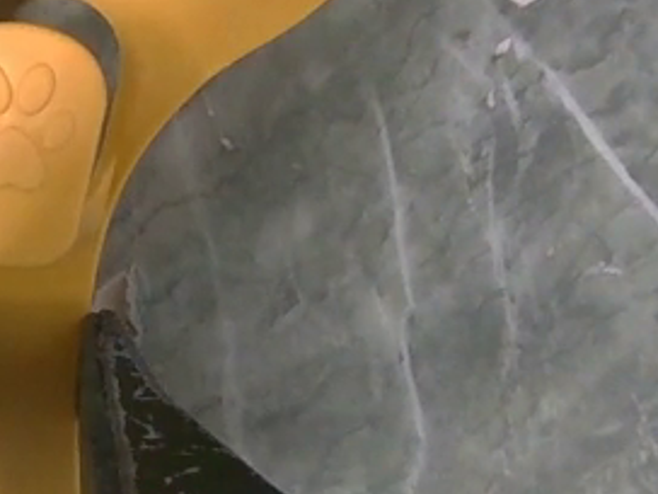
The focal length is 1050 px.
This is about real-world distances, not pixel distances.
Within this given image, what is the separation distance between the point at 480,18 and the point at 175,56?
0.182ft

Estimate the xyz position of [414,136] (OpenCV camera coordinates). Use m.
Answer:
(0.012, -0.017, 0.168)

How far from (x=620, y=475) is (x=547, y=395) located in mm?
19

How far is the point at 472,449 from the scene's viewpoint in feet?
0.596

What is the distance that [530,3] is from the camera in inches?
6.54

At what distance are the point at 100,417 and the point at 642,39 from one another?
109mm

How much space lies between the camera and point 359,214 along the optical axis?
6.64 inches

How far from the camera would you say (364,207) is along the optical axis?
169mm

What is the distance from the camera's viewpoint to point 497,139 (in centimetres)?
17.0

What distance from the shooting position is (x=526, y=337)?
179mm

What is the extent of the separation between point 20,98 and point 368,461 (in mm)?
91

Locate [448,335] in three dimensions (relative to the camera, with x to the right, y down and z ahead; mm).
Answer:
(18, 14, 176)

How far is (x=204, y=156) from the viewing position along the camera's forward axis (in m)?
0.162

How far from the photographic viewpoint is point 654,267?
7.08 inches

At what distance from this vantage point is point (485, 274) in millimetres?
175

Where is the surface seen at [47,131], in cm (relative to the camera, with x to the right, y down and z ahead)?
(-3.3, -1.3, 11.8)
